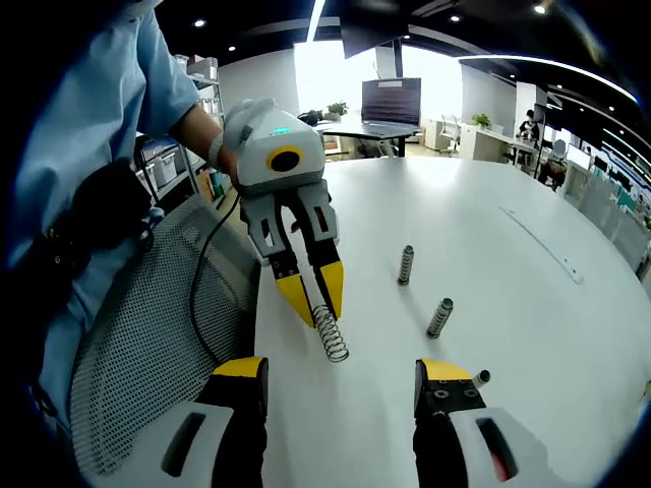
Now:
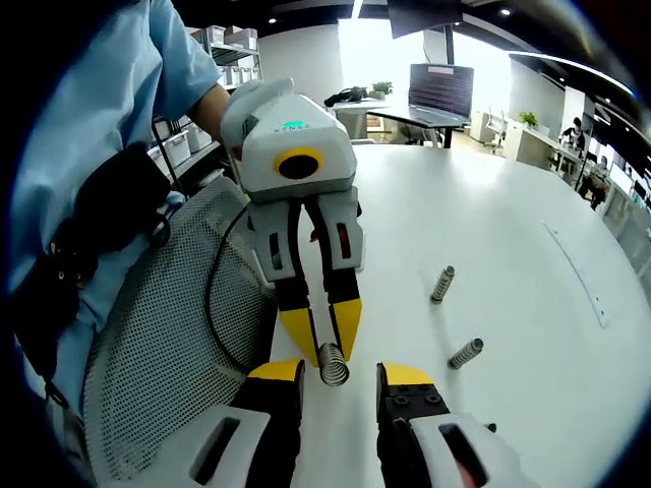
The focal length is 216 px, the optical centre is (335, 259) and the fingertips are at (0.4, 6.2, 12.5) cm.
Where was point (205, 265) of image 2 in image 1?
[187, 276]
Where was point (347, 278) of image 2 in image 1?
[328, 248]
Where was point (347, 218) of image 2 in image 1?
[321, 202]
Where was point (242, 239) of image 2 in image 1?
[219, 254]
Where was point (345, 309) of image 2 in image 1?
[330, 272]
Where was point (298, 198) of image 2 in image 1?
[282, 191]
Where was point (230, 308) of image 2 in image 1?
[212, 314]
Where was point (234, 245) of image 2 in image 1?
[212, 261]
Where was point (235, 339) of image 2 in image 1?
[218, 343]
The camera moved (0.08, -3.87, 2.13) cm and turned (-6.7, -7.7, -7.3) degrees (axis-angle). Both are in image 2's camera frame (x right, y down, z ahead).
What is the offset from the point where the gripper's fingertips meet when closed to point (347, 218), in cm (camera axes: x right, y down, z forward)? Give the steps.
In image 1: (321, 202)
Lens distortion: small
With the camera's turn undone = (321, 202) rotated by (6.7, 7.7, 7.3) degrees = (359, 174)
Disparity in y = 174 - 218 = -44 px
Pixels from centre = 174 - 259 = -85 px
Depth = (focal length * move down - pixels from centre * move ahead) / disparity = (216 * (-3.87) - (-85) * 2.13) / (-44) = (-835.92 - (-181.05)) / (-44) = -654.87 / (-44) = 14.9 cm
Right of the camera = (x - centre x) * depth / focal length = (347 - 335) * 14.9 / 216 = 0.8 cm
Down from the camera = (y - centre y) * depth / focal length = (218 - 259) * 14.9 / 216 = -2.8 cm
From the fingertips = (right, down, depth) - fingertips = (0.8, -2.8, 14.9) - (0.4, 6.2, 12.5) = (0.4, -9.0, 2.4) cm
If I closed now, would that point be between the fingertips? no
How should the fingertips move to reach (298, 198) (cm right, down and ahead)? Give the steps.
In image 1: (282, 191)
Lens distortion: too large to triangulate
Estimated depth: about 15.6 cm
Right of the camera: about -2.8 cm
Down from the camera: about -4.6 cm
From the fingertips = (right, down, depth) - fingertips = (-2.8, -4.6, 15.6) - (0.4, 6.2, 12.5) = (-3.2, -10.8, 3.1) cm
If I closed now, would that point be between the fingertips? no
